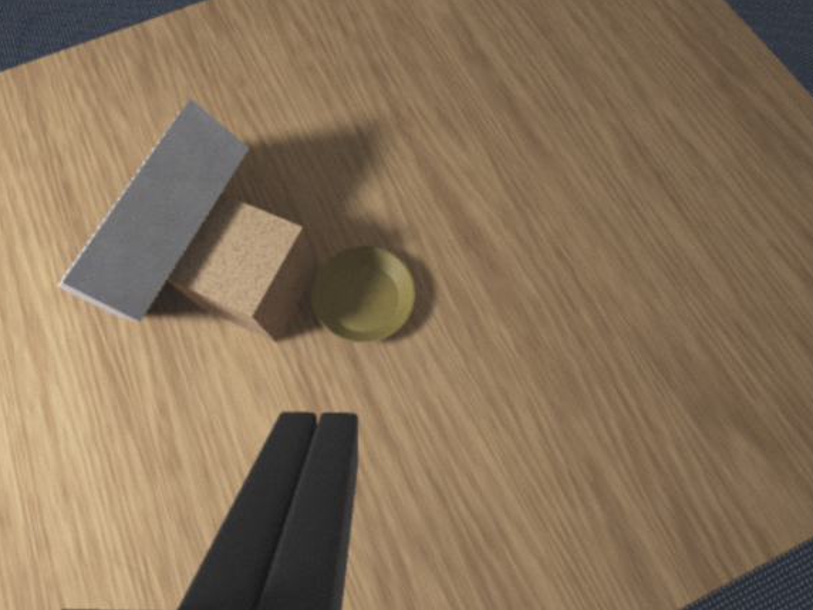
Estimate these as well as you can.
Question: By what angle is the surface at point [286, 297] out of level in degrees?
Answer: 90°.

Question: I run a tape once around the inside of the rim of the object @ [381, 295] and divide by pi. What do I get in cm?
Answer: 8.6 cm.

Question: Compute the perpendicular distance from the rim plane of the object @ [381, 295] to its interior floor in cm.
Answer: 1.2 cm.

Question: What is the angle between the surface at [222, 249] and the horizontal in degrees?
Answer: 0°.

